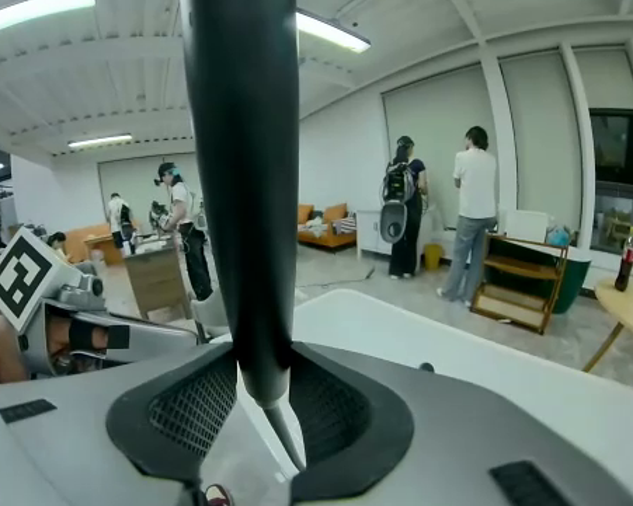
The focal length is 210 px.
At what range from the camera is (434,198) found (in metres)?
2.871

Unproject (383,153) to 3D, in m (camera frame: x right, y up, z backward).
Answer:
(1.096, 1.524, -3.138)

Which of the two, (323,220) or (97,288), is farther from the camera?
(323,220)

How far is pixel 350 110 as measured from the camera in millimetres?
3294

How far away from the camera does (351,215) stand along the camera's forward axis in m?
3.790

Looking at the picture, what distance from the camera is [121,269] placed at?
303.9 centimetres

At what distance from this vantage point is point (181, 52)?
1272 millimetres

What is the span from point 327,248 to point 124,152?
16.655 feet

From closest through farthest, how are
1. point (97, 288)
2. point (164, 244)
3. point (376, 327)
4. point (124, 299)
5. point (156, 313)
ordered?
point (97, 288), point (376, 327), point (164, 244), point (156, 313), point (124, 299)

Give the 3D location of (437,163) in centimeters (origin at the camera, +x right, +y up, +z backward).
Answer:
(171.0, 119.2, -270.9)

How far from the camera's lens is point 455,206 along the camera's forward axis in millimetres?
2695

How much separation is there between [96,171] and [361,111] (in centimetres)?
575.8

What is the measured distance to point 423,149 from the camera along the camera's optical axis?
2.784 m

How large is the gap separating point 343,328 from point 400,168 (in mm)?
1893

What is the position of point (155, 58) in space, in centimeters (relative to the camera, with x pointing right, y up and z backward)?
(-165.8, 217.1, -133.8)

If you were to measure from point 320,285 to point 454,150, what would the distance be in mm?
2471

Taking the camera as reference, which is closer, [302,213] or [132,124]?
[132,124]

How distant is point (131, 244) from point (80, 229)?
3892mm

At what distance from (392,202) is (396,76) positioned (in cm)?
211.6

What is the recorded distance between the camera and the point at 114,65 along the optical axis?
3.666 feet

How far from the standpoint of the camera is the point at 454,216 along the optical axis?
2.741 meters

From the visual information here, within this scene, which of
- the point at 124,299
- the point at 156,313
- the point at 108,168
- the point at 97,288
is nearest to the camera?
the point at 97,288

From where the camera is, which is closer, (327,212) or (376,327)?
(376,327)
